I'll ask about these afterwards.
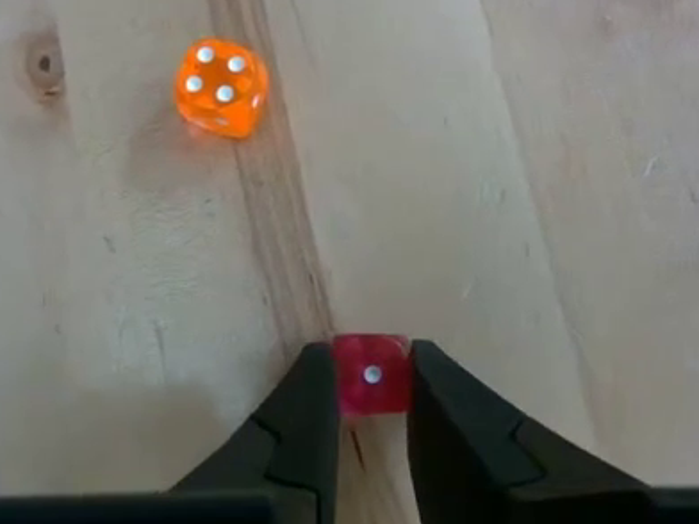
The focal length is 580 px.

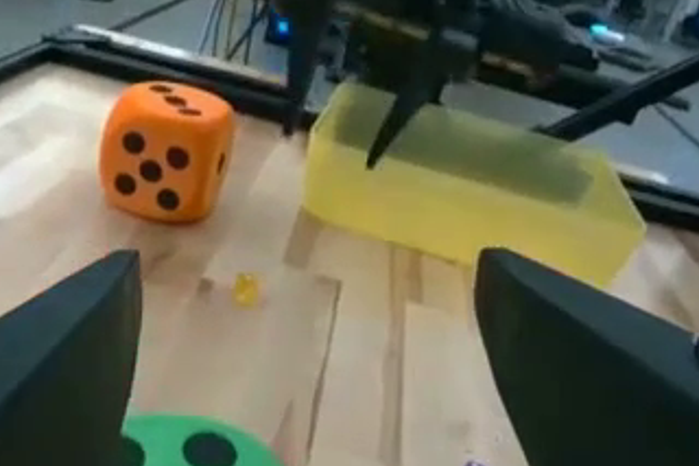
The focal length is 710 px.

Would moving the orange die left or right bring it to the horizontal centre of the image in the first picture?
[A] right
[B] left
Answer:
[A]
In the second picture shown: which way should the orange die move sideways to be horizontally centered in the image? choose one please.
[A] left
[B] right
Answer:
[B]
